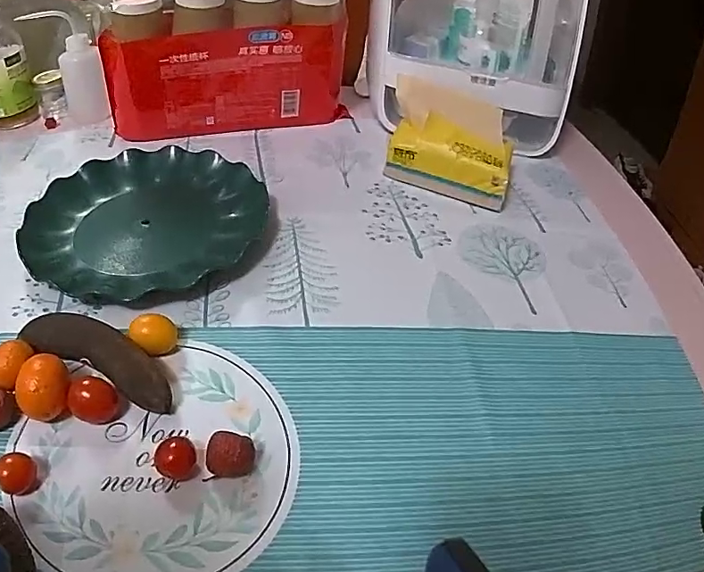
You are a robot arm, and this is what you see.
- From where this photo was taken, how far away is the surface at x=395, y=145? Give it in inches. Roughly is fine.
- around 23 inches
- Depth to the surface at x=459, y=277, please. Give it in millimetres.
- around 499 millimetres
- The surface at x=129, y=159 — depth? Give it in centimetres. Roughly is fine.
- around 56 centimetres
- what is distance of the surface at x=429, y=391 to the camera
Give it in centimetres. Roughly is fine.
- around 40 centimetres
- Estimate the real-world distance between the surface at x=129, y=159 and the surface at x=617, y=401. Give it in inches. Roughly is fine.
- around 21 inches
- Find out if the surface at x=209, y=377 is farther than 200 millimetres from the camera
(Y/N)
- Y
